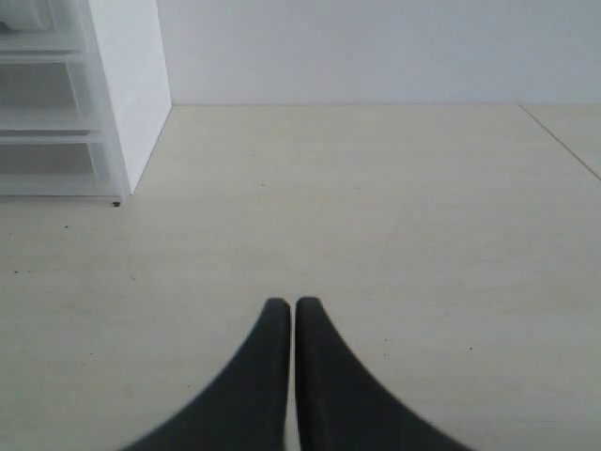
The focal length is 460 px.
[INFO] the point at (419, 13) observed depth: 24 inches
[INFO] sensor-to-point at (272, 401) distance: 3 inches
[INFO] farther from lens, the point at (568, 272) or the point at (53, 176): the point at (53, 176)
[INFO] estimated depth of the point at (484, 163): 21 inches
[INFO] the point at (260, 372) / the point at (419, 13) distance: 24 inches
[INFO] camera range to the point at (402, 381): 12 inches
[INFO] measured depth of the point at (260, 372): 3 inches
